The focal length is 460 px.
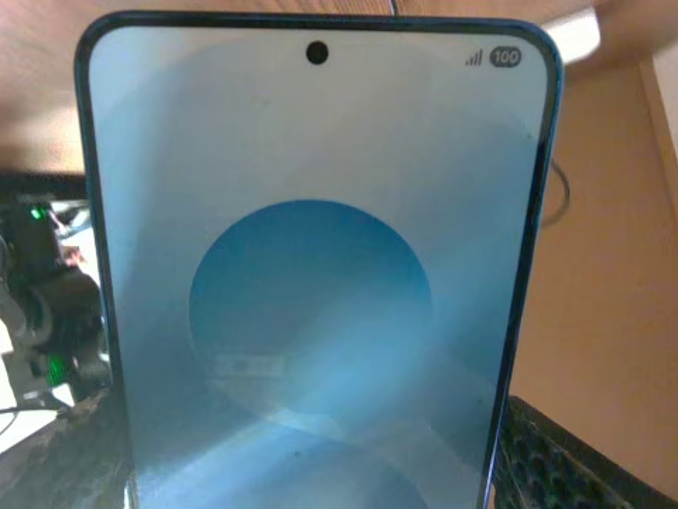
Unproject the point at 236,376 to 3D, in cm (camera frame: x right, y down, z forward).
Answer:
(-1.9, 2.3, 8.4)

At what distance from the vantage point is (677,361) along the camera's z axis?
795mm

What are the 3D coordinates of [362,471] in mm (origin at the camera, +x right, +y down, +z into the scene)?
(5, 44, 92)

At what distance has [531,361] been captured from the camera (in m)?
0.83

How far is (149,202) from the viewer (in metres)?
0.07

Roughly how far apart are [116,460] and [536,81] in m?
0.10

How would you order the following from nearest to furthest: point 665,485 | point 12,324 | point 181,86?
point 181,86
point 12,324
point 665,485

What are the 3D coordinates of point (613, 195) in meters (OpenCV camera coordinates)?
(0.467, -0.100, 0.796)

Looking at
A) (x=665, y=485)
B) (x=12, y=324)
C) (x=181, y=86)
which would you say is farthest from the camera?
(x=665, y=485)

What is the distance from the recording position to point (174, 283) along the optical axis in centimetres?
7.9

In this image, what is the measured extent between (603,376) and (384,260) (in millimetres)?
890

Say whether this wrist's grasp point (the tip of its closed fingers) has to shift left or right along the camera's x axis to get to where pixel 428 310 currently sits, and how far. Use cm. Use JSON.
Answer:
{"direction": "right", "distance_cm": 2.1}

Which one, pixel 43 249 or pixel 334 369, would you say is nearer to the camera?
pixel 334 369

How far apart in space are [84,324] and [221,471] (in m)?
0.41

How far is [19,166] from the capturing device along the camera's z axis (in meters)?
0.39

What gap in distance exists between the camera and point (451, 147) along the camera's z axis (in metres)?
0.07

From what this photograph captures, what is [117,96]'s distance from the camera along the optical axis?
7.0cm

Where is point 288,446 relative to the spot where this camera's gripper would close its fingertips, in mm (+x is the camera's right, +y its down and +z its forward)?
(-5, 4, -6)

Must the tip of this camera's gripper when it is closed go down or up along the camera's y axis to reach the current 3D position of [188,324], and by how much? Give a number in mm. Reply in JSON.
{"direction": "up", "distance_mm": 21}

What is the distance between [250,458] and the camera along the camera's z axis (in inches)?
3.52

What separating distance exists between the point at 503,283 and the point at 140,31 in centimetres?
7.1

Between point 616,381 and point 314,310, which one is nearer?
point 314,310

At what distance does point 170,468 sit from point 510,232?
0.257 feet

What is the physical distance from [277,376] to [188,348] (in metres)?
0.02

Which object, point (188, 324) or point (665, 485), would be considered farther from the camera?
point (665, 485)

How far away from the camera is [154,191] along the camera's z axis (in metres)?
0.07

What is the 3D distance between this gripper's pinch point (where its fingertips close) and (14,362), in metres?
0.46
